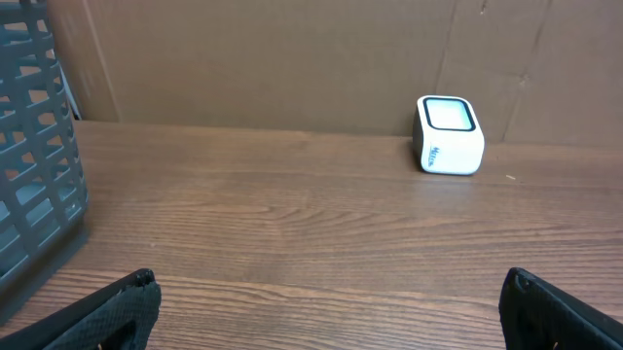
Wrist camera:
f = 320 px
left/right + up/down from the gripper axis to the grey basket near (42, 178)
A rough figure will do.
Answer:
left 0.23 m and down 0.05 m
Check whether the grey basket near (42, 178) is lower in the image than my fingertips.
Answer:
no
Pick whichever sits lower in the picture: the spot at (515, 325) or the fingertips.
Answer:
the spot at (515, 325)
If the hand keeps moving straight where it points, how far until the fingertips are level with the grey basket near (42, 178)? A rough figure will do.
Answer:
0.17 m
